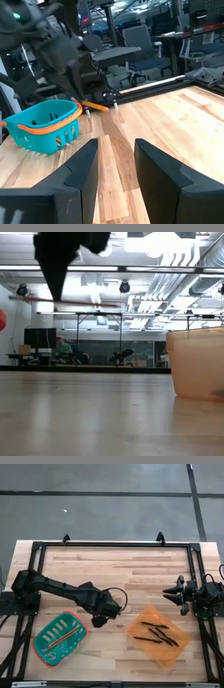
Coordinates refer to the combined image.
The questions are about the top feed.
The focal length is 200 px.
<question>The green basket located at (43, 127), left or right of the fingertips, and how much?
A) 5.5 in to the left
B) 5.5 in to the right</question>
<answer>A)</answer>
<question>Compute the distance along the gripper's forward axis from the finger tips to the green basket located at (43, 127).
A) 12.9 in
B) 28.2 in
C) 5.9 in</question>
<answer>A)</answer>
